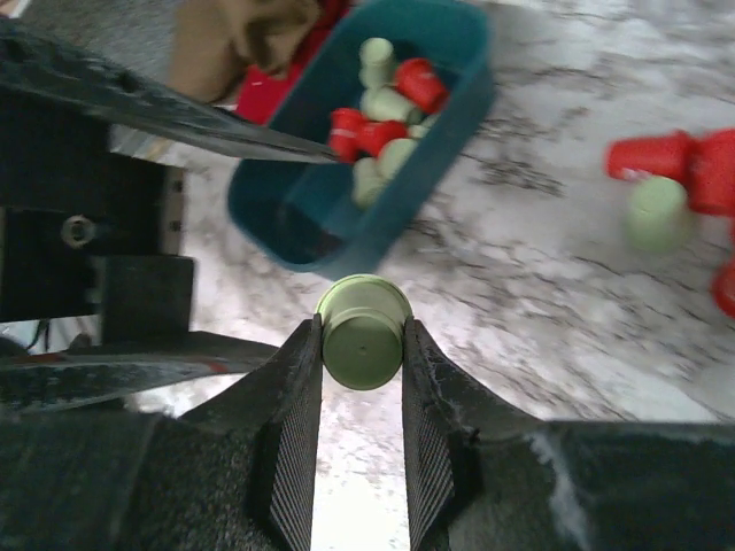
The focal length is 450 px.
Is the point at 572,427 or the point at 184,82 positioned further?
the point at 184,82

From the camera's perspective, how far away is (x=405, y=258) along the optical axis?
0.36 metres

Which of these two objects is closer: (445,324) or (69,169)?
(69,169)

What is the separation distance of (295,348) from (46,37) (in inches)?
5.40

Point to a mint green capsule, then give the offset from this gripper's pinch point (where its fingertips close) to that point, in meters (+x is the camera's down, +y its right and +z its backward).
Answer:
(363, 320), offset (-0.006, 0.004, 0.020)

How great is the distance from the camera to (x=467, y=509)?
56 millimetres

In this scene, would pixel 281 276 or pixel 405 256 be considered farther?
pixel 281 276

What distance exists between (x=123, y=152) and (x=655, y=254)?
0.64 m

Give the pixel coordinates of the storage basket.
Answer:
(343, 235)

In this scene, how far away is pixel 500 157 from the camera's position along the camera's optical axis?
1.159 feet

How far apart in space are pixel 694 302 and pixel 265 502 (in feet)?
0.93

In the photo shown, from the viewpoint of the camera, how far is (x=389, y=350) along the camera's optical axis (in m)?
0.13

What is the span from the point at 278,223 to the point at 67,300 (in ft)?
0.85

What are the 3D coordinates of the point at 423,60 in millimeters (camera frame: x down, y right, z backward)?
(-187, 46, -386)

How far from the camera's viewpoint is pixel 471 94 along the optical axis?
12.74 inches

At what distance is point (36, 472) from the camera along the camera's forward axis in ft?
0.10

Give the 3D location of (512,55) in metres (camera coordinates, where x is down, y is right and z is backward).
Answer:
(-0.189, 0.121, -0.380)

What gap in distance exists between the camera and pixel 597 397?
0.871 feet

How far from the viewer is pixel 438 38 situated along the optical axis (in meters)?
0.39
